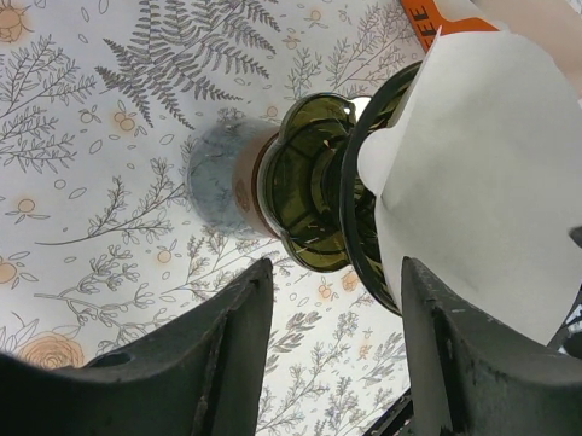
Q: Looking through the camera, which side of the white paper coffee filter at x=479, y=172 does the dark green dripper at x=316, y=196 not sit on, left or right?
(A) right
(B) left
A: (A) right
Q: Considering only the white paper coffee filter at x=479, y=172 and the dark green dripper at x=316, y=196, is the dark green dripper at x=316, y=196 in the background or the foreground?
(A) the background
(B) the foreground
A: (A) the background
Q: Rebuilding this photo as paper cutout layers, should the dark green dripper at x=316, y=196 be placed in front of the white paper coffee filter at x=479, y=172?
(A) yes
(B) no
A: (B) no
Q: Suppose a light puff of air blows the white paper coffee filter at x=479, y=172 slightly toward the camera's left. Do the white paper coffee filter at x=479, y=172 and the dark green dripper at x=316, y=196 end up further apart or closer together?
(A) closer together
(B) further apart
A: (A) closer together
